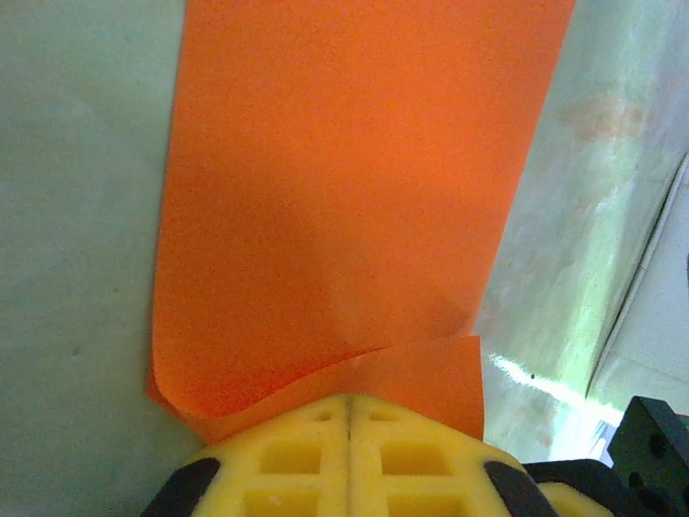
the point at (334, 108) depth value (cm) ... 7
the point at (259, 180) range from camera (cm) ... 6
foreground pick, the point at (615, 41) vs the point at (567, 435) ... point at (615, 41)
